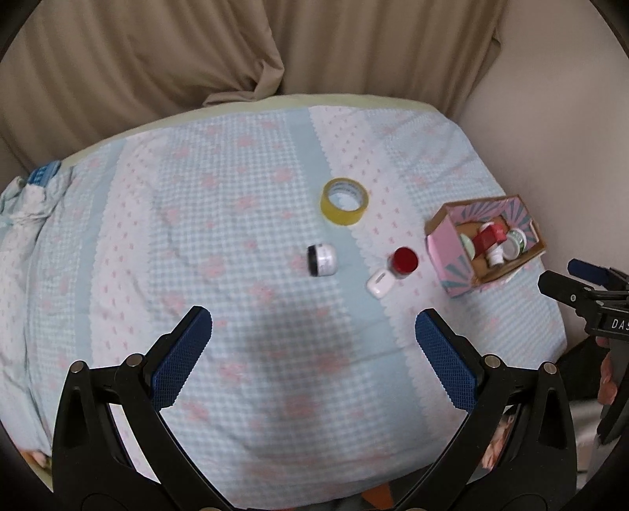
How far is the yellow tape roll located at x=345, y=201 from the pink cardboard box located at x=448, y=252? About 25.0 centimeters apart.
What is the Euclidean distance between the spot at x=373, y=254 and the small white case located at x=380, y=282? They're about 6.5 centimeters apart.
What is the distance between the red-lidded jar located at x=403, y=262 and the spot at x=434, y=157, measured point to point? Around 41.0 centimeters.
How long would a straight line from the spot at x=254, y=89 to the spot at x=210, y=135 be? Close to 25.0 centimeters.
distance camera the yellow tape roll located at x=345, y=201 Somewhere near 53.4 centimeters.
